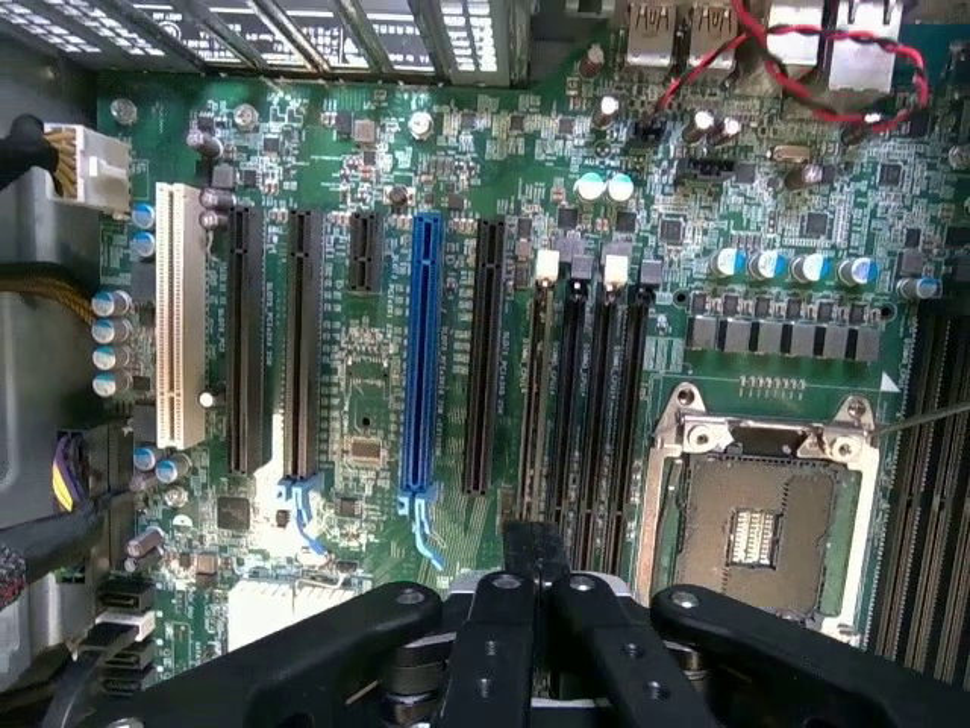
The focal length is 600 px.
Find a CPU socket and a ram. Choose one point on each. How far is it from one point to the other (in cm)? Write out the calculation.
CPU socket: at (758, 524), depth: about 20.3 cm
Ram: at (532, 449), depth: about 20.4 cm
Offset in the image plane: about 8.2 cm
Depth offset = 20.4 - 20.3 = 0.1 cm
Straight-line distance = sqrt(offset in the image plane^2 + depth offset^2) = sqrt(8.2^2 + 0.1^2) = 8.2 cm
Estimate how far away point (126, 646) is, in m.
0.218
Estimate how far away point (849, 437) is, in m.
0.193
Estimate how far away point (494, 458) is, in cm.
20.8
